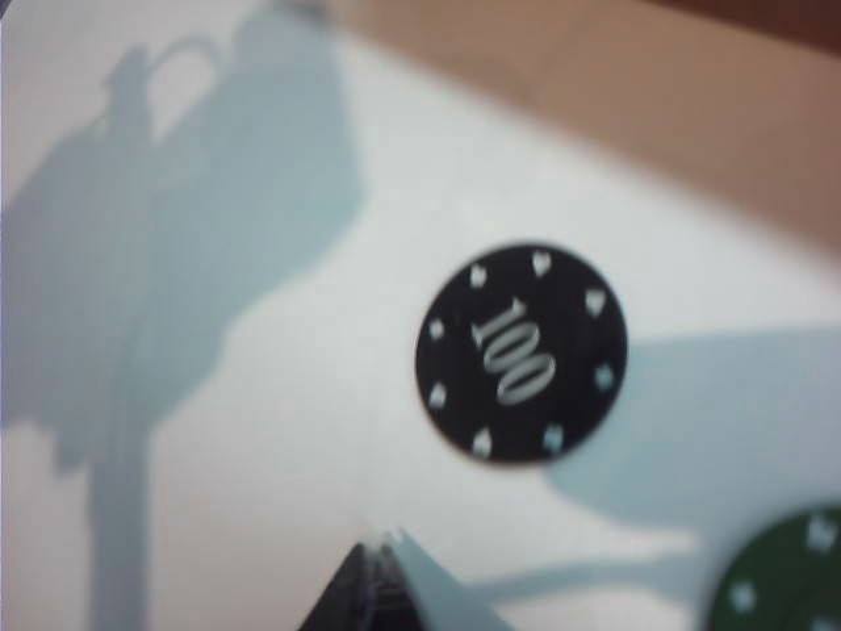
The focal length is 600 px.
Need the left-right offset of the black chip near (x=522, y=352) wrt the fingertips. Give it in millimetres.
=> right by 25 millimetres
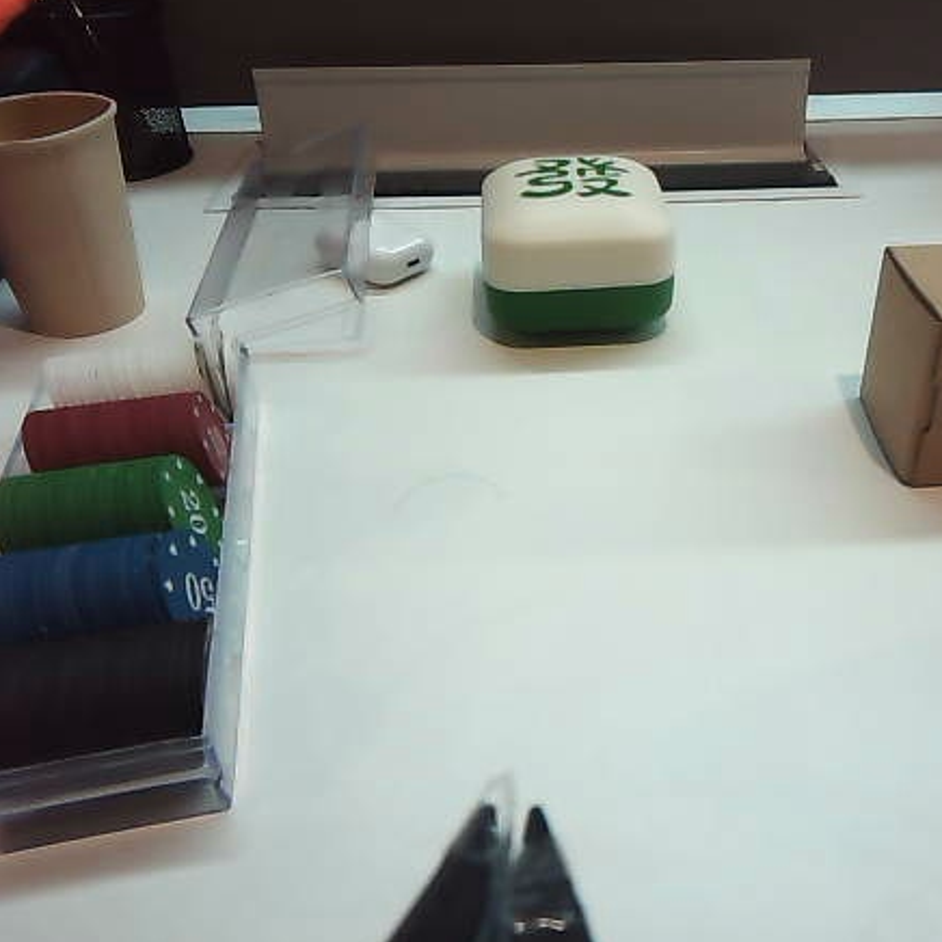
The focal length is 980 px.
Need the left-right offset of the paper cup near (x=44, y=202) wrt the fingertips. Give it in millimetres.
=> left by 229 millimetres
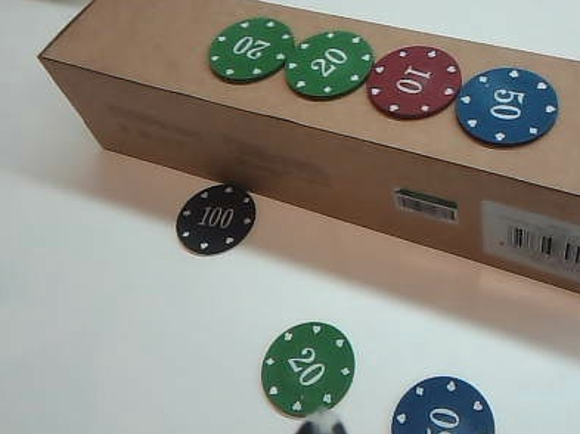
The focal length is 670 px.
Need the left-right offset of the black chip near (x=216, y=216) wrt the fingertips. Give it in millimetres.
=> left by 77 millimetres
